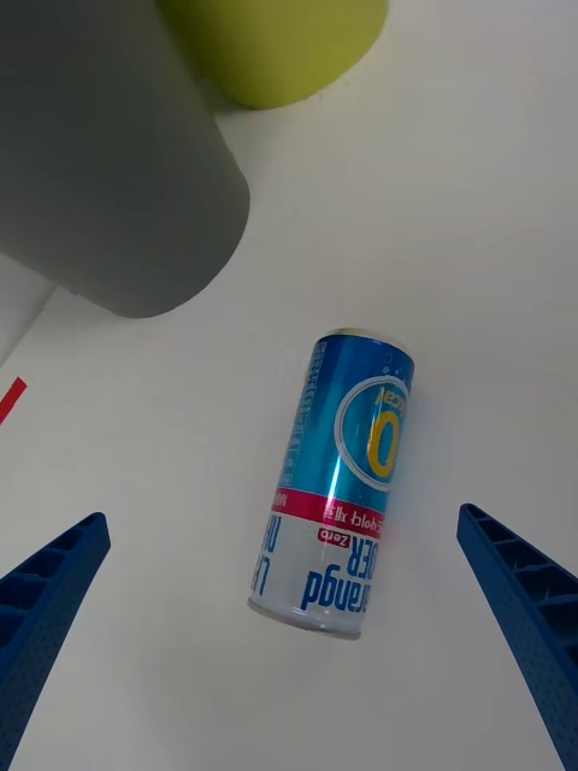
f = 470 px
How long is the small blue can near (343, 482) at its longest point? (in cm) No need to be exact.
13 cm.
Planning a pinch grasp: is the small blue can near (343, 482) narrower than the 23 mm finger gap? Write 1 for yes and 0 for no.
0
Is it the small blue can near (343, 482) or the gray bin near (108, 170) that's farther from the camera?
The gray bin.
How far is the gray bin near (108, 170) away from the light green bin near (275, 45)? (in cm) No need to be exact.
19 cm.
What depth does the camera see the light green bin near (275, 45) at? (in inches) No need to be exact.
14 in.
